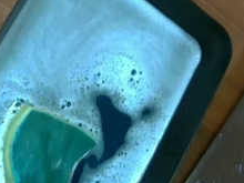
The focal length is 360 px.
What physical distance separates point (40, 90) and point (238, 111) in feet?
0.703

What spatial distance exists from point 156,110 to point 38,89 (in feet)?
0.383

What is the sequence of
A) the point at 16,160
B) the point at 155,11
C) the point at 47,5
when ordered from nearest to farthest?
the point at 16,160, the point at 47,5, the point at 155,11

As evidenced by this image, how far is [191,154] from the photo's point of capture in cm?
37.3

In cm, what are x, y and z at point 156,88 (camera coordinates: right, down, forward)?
(3.1, -0.3, 35.2)

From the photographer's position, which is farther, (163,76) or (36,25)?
(163,76)

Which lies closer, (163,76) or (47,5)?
(47,5)

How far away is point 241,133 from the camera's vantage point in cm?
40.1

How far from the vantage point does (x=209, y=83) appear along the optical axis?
1.243 ft

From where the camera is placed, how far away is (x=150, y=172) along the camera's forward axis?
34.6 centimetres

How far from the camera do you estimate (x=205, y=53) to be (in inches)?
14.88

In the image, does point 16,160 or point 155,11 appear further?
point 155,11

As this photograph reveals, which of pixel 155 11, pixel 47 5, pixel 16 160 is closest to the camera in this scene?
pixel 16 160

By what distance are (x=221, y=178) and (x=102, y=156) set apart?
138 mm

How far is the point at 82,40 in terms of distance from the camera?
1.047ft

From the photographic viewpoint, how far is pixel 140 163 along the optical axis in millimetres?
341

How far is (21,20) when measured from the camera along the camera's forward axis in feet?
0.968

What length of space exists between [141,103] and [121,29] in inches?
2.79

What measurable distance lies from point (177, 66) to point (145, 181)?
0.115 metres

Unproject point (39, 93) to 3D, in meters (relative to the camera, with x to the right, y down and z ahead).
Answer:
(-0.071, 0.002, 0.300)

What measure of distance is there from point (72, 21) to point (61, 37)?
17 millimetres

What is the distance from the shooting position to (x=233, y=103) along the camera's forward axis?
0.399 m

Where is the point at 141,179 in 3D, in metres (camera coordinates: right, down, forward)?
(0.017, 0.082, 0.341)
